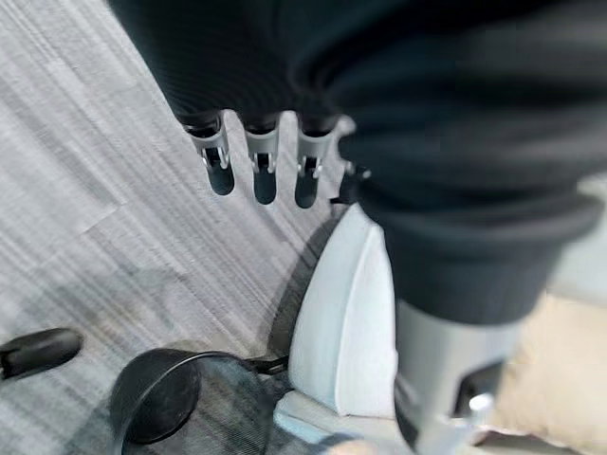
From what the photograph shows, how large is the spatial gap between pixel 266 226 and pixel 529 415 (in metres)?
0.66

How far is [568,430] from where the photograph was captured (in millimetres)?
518

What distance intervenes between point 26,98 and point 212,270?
1.409 ft

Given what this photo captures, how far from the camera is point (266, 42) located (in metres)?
0.06

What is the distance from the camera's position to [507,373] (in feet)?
1.87

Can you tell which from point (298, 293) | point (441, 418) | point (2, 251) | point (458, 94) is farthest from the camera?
point (298, 293)

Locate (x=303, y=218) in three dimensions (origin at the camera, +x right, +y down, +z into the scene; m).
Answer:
(-0.021, -0.074, 0.831)

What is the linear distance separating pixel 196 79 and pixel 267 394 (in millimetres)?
741

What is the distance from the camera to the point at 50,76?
510 mm

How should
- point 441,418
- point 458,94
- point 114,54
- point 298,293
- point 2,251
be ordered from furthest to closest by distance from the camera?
point 298,293 → point 114,54 → point 2,251 → point 441,418 → point 458,94

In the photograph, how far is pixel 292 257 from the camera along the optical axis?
0.79m

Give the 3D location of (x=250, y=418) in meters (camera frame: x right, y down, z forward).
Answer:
(-0.135, 0.393, 0.674)

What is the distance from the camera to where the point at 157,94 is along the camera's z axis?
0.61m

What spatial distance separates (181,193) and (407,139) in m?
0.65

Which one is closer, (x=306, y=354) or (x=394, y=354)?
(x=394, y=354)

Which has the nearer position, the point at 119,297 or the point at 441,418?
the point at 441,418

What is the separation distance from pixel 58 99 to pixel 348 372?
27.51 inches

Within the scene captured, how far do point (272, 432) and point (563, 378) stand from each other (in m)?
0.61

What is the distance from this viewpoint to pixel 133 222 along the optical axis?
1.864ft

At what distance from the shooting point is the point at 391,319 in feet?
1.60

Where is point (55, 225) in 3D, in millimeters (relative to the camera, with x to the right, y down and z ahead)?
(-429, -33, 500)

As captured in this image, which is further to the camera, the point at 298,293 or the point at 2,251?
the point at 298,293

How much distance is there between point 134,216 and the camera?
1.870 ft
